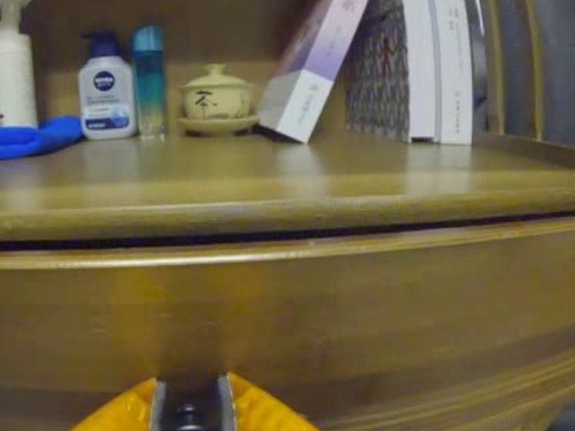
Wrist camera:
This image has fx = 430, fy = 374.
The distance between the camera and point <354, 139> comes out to 0.386m.
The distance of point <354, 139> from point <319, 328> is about 0.276m.
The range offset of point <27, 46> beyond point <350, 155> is 0.075m.
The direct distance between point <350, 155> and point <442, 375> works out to 0.170m.
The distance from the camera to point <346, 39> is 0.338m.
